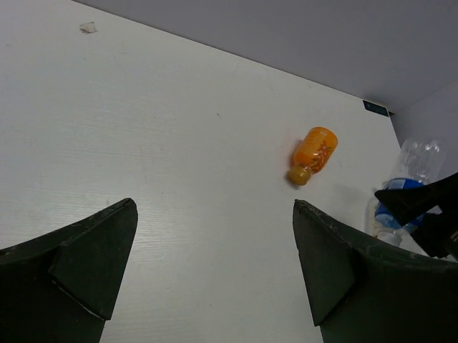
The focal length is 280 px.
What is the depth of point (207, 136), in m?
0.503
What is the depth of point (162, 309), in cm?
36.8
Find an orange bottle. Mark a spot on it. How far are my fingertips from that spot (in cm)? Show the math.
Where the fingertips would meet: pixel (213, 205), depth ~ 14.9 cm
Orange bottle: pixel (312, 153), depth ~ 53.2 cm
Forward = object depth - fingertip depth = 53.2 - 14.9 = 38.3 cm
Right of the fingertips ~ 17.3 cm
Down from the fingertips ~ -5.5 cm
Distance = sqrt(forward**2 + right**2 + down**2) = sqrt(38.3**2 + 17.3**2 + (-5.5)**2) = 42.4 cm
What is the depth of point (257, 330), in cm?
41.6
